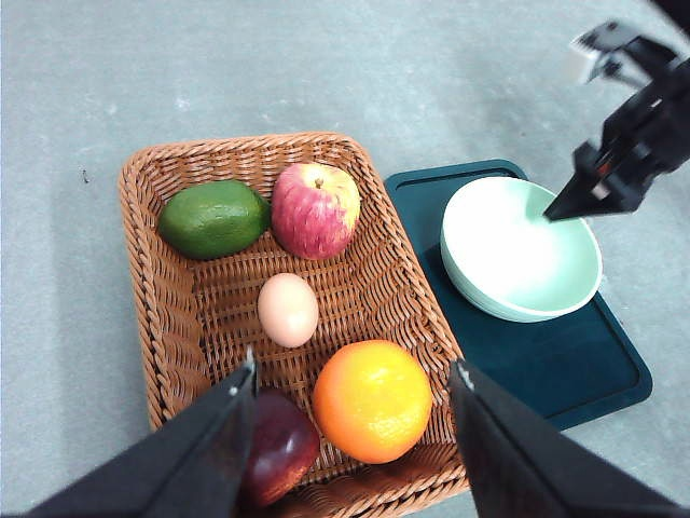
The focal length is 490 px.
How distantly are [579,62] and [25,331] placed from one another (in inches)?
17.46

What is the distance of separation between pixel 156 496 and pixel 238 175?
0.366 metres

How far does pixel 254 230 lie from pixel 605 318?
325mm

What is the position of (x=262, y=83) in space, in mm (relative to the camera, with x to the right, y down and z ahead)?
(-106, -191, 538)

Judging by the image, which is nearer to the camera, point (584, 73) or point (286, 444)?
point (286, 444)

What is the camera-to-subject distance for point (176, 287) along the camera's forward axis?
14.05 inches

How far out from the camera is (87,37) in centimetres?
52.6

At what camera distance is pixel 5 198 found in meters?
0.406

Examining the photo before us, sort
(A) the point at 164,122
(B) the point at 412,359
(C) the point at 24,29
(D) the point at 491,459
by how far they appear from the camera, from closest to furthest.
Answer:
1. (D) the point at 491,459
2. (B) the point at 412,359
3. (A) the point at 164,122
4. (C) the point at 24,29

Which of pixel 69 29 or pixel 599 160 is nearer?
pixel 599 160

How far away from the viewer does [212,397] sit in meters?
0.105

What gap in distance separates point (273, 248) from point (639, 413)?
0.337 metres

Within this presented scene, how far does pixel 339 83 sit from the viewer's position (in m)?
0.563

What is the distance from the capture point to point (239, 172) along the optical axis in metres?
0.413

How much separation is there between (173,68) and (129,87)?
52 millimetres

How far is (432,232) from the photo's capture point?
470 mm

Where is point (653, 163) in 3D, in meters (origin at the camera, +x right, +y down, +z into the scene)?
(0.205, -0.066, 0.343)

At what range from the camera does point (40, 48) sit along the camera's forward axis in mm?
504

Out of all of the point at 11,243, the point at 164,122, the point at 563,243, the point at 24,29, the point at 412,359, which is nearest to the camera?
the point at 412,359

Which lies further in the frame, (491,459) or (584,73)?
(584,73)

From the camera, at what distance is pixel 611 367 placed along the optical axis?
426 millimetres

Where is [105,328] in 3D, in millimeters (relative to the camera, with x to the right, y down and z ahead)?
(-187, 52, 364)

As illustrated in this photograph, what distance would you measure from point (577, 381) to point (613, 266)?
0.148m
